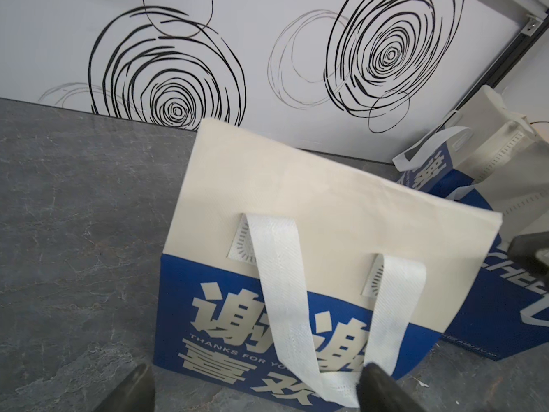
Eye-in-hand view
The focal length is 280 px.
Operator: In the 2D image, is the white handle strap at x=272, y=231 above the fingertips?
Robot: yes
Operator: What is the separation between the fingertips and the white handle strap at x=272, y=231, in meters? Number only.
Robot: 0.073
